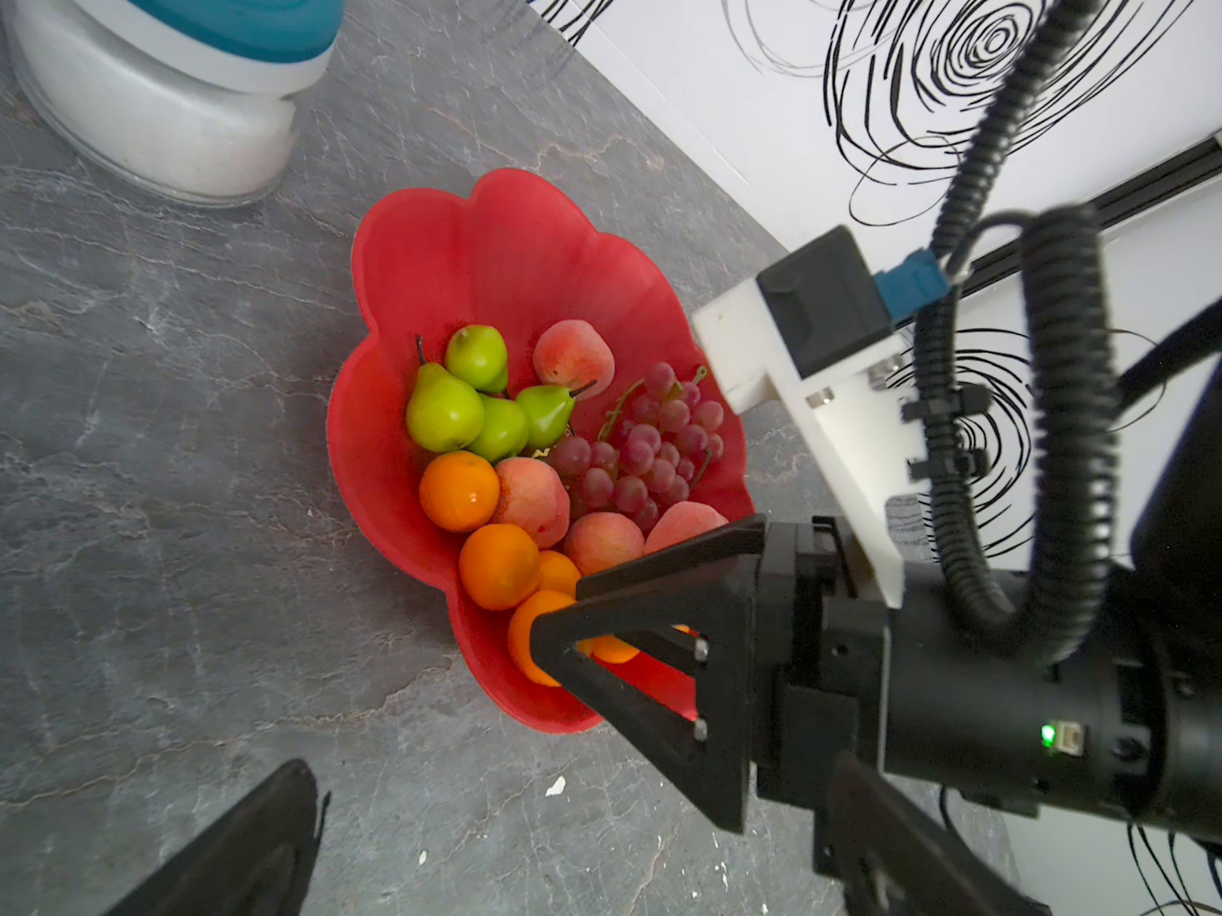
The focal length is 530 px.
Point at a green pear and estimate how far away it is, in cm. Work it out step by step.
Pixel: (447, 411)
Endpoints: (409, 399), (483, 423)
Size in pixels = √((483 − 409)² + (423 − 399)²) = 78 px
True size ≈ 3.0 cm
Depth = focal length × true size ÷ size in pixels = 530 × 3.0 ÷ 78 = 20.4 cm
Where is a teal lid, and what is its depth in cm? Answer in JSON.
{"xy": [268, 31], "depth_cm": 15.9}
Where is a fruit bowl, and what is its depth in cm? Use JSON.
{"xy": [504, 258], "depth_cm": 27.4}
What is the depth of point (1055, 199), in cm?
66.4
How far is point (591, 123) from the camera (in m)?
0.430
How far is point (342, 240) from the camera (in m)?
0.246
